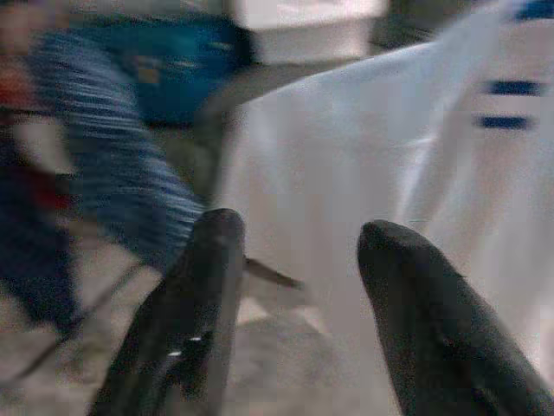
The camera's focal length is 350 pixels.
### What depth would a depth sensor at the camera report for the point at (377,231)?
about 9.0 cm

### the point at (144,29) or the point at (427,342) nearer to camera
the point at (427,342)

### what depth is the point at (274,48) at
about 92.5 cm

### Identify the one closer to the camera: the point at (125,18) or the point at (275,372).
the point at (275,372)

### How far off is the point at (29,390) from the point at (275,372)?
about 55.8 cm

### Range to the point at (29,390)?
about 79.0 cm

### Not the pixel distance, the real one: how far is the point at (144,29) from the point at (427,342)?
about 101.1 cm

